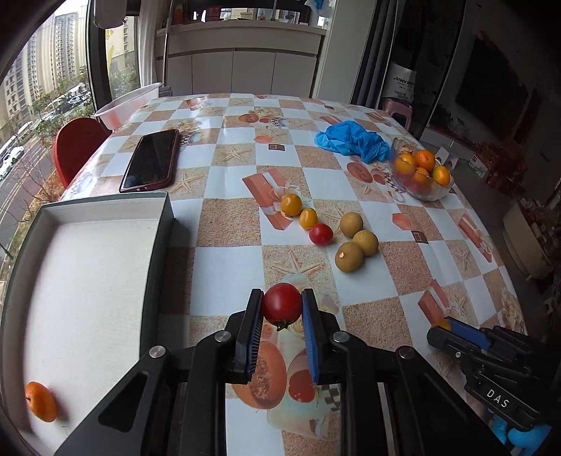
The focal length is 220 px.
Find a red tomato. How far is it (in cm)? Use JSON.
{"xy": [282, 304], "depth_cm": 10.6}
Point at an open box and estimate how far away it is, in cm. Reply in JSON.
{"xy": [160, 245], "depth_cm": 16.3}
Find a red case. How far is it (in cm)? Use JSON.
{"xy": [151, 160], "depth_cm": 25.7}
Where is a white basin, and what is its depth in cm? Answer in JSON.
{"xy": [126, 105], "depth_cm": 63.1}
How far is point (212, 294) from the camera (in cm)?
16.9
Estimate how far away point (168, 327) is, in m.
0.145
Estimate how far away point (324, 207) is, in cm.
24.8
